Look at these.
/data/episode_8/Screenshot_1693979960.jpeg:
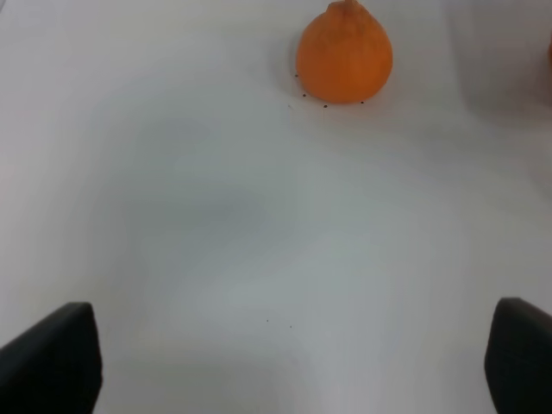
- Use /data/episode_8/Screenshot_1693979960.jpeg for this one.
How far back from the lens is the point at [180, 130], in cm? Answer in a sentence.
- As far as I can tell, the point at [180, 130] is 46.1 centimetres from the camera.
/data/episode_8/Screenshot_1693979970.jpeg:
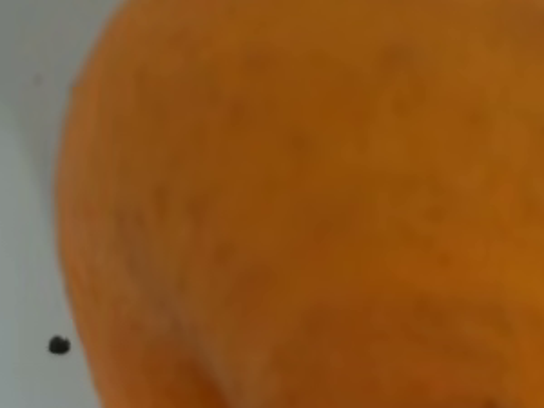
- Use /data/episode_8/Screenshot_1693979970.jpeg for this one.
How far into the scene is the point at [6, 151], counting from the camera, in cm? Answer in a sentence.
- From where the picture was taken, the point at [6, 151] is about 14.4 centimetres away.
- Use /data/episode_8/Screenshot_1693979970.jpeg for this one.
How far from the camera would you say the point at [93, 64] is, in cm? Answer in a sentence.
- The camera is separated from the point at [93, 64] by 14.0 centimetres.
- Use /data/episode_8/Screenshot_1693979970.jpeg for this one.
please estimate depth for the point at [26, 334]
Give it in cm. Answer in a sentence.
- Along the camera's viewing axis, the point at [26, 334] is 14.8 centimetres out.
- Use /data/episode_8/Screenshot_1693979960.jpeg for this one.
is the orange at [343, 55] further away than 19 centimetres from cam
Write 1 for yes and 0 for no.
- 1
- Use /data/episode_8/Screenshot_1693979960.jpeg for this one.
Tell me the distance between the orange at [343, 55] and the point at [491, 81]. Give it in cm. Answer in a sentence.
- The actual distance between the orange at [343, 55] and the point at [491, 81] is close to 15.6 centimetres.
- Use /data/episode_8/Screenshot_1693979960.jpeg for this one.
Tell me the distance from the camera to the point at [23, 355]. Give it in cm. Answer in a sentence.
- The depth of the point at [23, 355] is 9.4 centimetres.
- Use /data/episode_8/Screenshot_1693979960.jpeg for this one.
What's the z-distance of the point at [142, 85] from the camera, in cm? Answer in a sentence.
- The z-distance from the camera to the point at [142, 85] is 49.2 centimetres.
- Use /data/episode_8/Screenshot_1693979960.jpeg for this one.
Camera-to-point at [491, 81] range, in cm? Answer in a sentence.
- The range from the camera to the point at [491, 81] is 48.1 centimetres.
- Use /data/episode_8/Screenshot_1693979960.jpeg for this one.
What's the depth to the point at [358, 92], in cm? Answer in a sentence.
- The scene depth at the point at [358, 92] is 43.9 centimetres.
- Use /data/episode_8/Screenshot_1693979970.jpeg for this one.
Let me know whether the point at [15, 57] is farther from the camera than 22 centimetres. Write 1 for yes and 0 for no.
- 0
